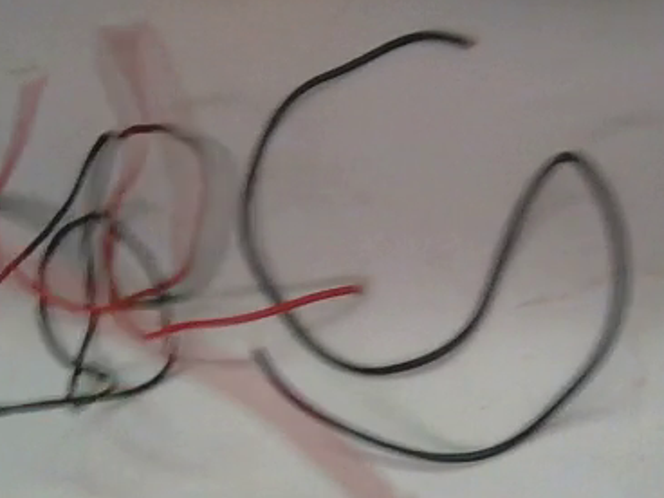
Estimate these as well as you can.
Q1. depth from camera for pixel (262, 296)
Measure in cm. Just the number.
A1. 29.3

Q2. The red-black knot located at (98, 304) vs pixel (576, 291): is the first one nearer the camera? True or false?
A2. False

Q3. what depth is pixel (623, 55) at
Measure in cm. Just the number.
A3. 22.7

